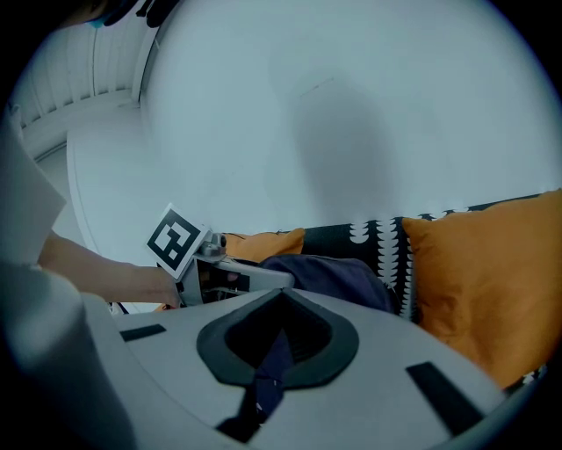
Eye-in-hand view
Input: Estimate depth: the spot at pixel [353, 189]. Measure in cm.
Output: 32.0
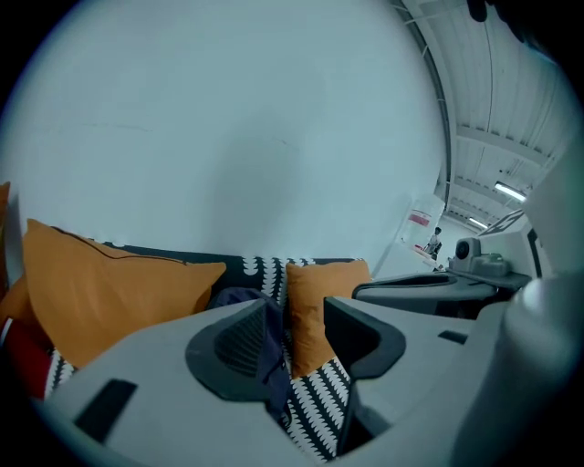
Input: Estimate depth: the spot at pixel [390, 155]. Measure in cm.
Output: 64.3
